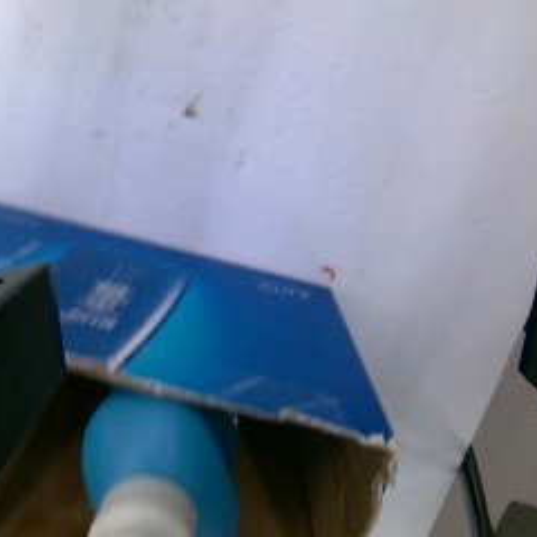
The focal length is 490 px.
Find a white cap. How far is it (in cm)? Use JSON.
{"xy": [148, 509], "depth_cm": 14.9}
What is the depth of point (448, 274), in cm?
32.9
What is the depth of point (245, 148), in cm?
30.2
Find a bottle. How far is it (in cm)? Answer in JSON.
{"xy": [159, 441], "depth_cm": 16.5}
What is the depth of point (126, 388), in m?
0.179
